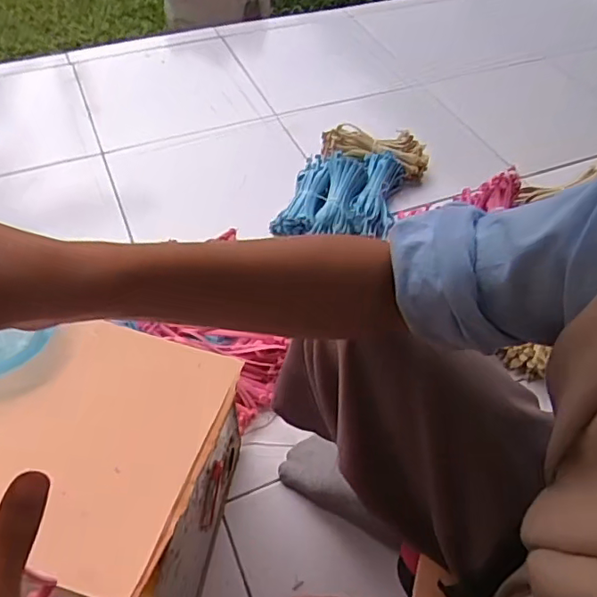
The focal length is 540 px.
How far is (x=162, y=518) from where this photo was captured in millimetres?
480

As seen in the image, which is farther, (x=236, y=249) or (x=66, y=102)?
(x=66, y=102)

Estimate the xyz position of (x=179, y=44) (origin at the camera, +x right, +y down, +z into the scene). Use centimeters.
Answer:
(-30.1, -64.1, 137.8)

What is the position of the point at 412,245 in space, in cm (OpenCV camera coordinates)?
(6.7, -3.1, 31.7)

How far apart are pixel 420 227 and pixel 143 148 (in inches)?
36.87

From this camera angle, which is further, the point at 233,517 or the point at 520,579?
the point at 233,517

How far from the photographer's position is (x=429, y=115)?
4.400 feet

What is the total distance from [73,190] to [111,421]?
844 mm

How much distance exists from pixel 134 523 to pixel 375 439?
0.224m

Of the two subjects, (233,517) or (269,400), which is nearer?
(233,517)

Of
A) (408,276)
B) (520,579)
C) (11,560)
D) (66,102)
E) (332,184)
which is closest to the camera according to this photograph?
(11,560)

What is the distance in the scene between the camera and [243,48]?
1421 mm

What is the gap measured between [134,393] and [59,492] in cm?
10.1

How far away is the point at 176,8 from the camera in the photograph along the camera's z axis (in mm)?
1666

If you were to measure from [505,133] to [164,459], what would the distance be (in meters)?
1.249

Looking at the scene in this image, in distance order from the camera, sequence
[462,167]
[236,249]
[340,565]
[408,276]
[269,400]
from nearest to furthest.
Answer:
[236,249], [408,276], [340,565], [269,400], [462,167]

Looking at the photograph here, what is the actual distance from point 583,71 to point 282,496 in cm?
120.0

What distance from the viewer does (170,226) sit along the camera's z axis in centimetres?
134.4

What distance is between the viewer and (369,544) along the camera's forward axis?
2.202 feet

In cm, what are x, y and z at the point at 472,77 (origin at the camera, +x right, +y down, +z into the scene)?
(40.9, -52.0, 128.0)

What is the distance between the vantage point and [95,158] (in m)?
1.124

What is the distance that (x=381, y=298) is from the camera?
0.330 metres

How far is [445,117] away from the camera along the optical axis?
1.346 meters
